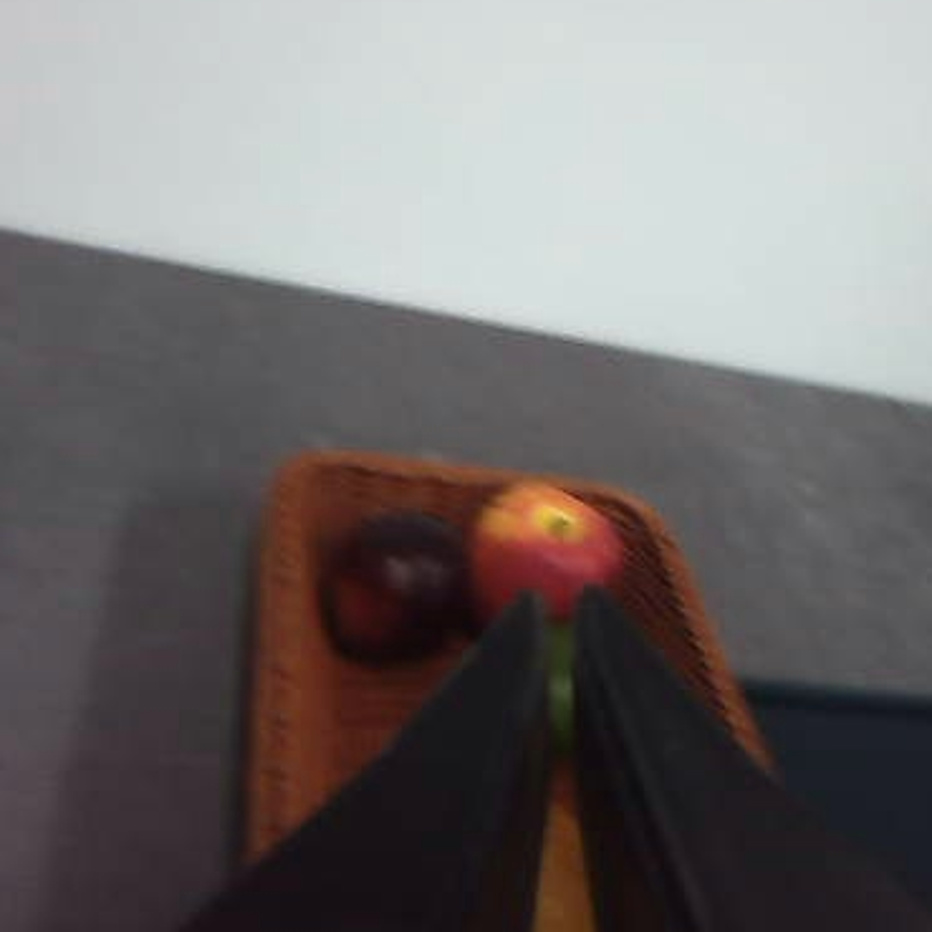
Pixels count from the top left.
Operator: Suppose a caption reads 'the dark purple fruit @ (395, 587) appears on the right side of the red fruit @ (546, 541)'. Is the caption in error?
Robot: Yes.
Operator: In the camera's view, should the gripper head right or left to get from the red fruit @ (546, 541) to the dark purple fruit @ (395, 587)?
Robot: Left.
